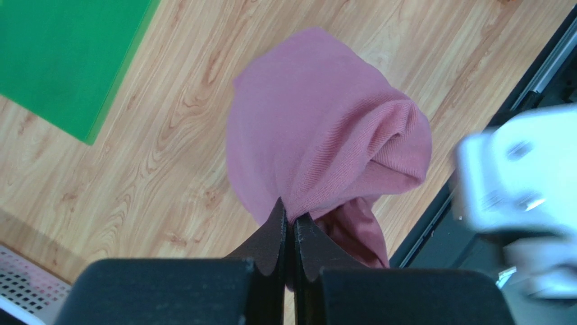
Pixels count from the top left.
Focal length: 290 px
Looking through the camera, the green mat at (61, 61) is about 16 in away.
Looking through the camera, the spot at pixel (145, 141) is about 17 in away.
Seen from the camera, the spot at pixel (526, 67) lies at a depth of 15 in.
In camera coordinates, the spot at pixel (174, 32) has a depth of 16 in.
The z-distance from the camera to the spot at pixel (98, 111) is 17 in.
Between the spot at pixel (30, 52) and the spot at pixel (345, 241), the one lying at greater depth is the spot at pixel (30, 52).
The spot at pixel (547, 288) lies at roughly 6 in from the camera.
